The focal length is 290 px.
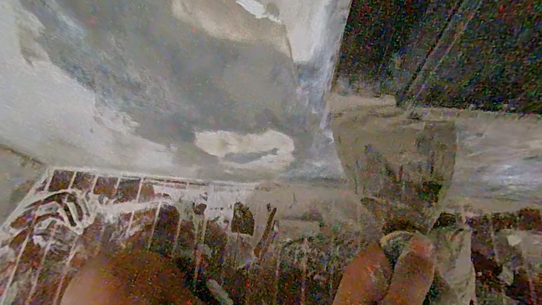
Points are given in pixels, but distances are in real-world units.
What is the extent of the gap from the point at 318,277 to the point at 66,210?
39.8 centimetres

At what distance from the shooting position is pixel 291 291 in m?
0.408

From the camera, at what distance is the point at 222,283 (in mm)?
412

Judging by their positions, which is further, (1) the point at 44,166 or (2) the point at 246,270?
(1) the point at 44,166

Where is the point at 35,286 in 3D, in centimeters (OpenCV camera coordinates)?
(-33.9, 19.2, 42.2)

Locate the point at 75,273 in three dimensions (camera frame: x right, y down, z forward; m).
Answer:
(-0.285, 0.177, 0.428)

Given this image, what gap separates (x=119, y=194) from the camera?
1.533ft

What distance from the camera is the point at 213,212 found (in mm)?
454

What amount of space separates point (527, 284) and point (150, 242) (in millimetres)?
544

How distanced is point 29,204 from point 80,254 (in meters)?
0.119

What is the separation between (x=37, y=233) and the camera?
1.454 feet

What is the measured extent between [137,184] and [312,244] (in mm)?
292

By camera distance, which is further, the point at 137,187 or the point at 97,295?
the point at 137,187

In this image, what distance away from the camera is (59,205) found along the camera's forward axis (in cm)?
46.2

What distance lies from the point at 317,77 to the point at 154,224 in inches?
14.23

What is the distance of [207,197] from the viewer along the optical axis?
0.465 m

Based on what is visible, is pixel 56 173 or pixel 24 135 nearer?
pixel 24 135

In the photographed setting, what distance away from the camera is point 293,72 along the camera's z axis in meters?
0.205

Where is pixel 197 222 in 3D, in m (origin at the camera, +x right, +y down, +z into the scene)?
(-0.112, 0.106, 0.448)

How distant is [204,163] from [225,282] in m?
0.176

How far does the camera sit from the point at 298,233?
1.440 feet
